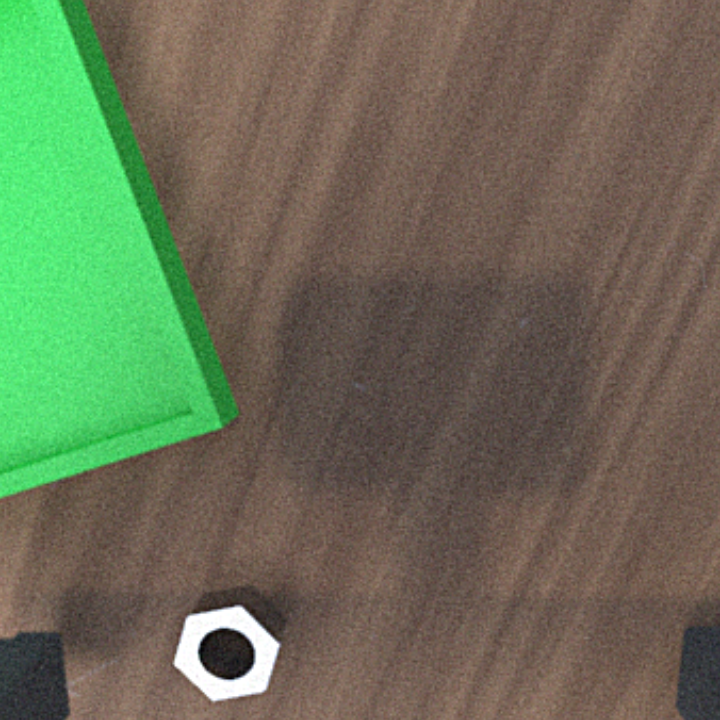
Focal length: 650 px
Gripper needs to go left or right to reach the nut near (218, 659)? Pretty sure it's left.
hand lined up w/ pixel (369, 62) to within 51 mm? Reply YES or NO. NO
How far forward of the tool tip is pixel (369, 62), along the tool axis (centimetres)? Pixel (369, 62): 0.7 cm.
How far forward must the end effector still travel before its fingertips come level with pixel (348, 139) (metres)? Pixel (348, 139): 0.007 m.
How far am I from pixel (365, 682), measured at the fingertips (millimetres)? It measures 9 mm.
